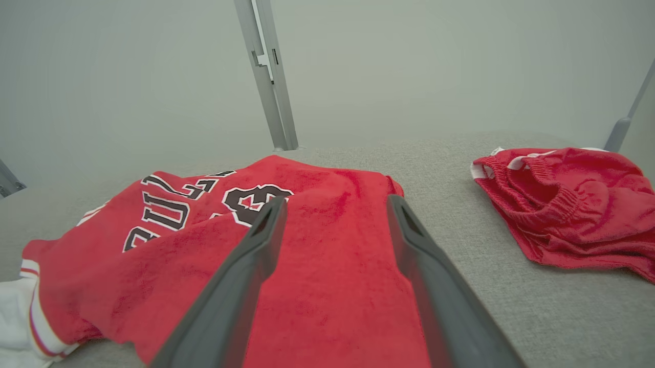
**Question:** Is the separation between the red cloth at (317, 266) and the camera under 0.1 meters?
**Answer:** nope

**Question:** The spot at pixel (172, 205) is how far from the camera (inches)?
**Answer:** approx. 8.7 inches

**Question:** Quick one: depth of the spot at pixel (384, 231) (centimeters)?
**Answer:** approx. 22.1 centimeters

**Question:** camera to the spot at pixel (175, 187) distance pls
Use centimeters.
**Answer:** approx. 23.8 centimeters

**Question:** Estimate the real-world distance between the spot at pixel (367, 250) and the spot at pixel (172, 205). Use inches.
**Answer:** approx. 6.9 inches

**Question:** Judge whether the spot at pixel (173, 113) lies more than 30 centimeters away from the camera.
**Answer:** yep

